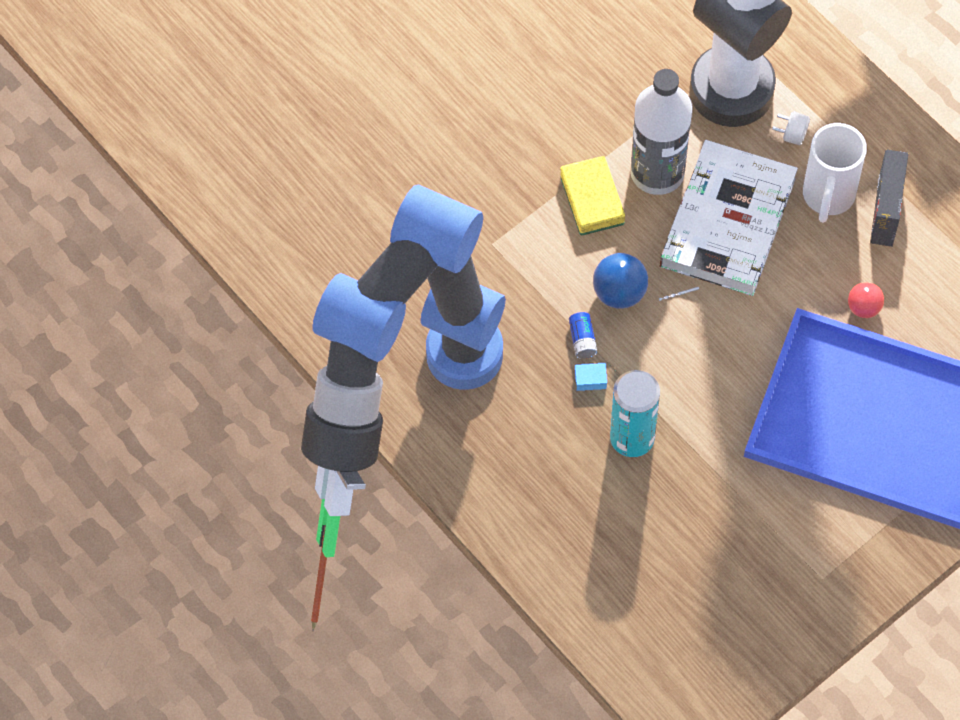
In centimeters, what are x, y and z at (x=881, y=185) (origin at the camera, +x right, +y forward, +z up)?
(48.3, 331.1, 21.0)

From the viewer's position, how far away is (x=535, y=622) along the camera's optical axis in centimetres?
314.5

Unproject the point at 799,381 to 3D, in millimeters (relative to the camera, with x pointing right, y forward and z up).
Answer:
(380, 3271, -26)

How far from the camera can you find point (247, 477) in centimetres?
423.3

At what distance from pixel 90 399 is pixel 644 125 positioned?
1.353m

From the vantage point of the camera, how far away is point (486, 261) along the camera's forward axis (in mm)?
3350

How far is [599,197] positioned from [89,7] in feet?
2.330

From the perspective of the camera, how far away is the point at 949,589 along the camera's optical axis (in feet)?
13.581

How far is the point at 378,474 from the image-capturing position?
4.232 m

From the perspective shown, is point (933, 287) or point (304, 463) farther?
point (304, 463)

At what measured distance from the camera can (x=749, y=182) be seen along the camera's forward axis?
11.035 feet

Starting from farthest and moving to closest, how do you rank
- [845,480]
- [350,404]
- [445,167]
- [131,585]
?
[131,585], [445,167], [845,480], [350,404]

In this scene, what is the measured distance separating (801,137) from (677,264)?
235mm

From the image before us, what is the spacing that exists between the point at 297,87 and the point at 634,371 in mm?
630

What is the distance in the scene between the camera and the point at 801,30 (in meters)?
3.490

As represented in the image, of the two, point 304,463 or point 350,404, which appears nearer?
point 350,404

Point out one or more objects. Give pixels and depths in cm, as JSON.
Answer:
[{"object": "sponge", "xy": [592, 196], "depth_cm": 335.9}, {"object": "can", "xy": [634, 413], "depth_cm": 311.9}]

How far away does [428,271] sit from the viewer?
9.526 ft
